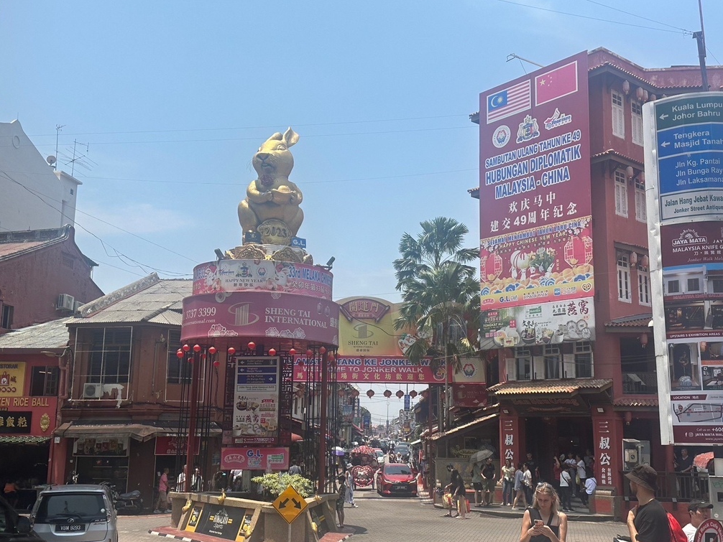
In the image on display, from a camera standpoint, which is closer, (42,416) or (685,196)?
(685,196)

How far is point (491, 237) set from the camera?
3217cm

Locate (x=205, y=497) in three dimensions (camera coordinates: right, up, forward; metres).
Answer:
(-4.09, -5.97, 20.14)

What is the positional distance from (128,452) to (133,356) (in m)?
3.78

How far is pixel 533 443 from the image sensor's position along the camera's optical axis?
3475cm

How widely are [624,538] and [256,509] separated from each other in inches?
438

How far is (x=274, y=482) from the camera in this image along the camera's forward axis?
19358 mm

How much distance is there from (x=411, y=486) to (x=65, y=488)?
80.5 ft

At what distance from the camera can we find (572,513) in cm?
2661

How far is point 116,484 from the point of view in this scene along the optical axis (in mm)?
30047

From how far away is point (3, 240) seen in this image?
128 ft

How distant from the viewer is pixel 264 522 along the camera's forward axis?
57.3 ft

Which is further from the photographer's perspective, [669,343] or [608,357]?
[608,357]

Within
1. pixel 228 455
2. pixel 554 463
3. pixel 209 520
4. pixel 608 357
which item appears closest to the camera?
pixel 209 520

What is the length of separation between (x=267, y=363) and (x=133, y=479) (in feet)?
33.2

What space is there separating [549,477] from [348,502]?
987 centimetres

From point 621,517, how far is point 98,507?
18.1 meters

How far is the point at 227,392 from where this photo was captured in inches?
977

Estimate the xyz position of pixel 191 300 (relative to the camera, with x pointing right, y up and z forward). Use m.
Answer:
(-4.95, -0.86, 22.29)

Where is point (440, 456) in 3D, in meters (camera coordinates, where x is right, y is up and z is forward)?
(3.90, -9.23, 37.94)

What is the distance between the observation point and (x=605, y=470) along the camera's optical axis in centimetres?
2770

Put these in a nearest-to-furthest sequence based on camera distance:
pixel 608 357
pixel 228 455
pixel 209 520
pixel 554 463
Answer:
pixel 209 520 → pixel 228 455 → pixel 608 357 → pixel 554 463

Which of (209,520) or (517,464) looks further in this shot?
(517,464)
